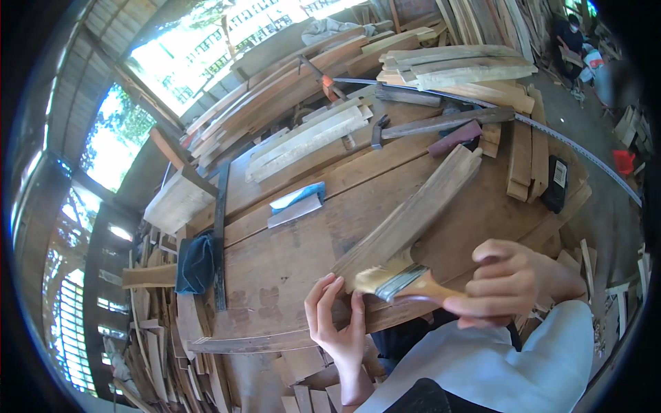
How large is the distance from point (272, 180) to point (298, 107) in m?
0.40

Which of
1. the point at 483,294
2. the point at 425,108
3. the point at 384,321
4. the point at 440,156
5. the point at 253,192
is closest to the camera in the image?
the point at 483,294

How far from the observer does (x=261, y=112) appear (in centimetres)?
72.5

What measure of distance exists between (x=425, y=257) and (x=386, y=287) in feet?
0.27

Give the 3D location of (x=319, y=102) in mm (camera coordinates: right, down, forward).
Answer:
(-64, -393, 747)

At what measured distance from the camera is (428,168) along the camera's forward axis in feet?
1.07

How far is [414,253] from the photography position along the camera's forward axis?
279 millimetres

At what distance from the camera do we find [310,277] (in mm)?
324

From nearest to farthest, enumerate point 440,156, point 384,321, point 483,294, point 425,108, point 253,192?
point 483,294
point 384,321
point 440,156
point 425,108
point 253,192

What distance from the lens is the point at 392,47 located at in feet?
2.07

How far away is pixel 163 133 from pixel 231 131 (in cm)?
210.8

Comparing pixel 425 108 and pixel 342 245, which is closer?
pixel 342 245

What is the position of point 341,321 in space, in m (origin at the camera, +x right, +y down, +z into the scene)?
(0.008, 0.178, 0.288)

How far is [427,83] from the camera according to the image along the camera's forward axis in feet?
0.98

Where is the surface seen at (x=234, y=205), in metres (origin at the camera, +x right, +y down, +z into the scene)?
(-0.248, 0.001, 0.478)

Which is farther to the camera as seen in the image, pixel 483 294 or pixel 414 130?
pixel 414 130

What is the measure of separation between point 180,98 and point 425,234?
696.4cm

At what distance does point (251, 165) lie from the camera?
46.1 cm

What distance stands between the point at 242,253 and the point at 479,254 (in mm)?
409

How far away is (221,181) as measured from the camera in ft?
1.81

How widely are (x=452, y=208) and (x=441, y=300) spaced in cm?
15.4

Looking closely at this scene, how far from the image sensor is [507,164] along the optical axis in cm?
26.6

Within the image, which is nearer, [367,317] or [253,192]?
[367,317]
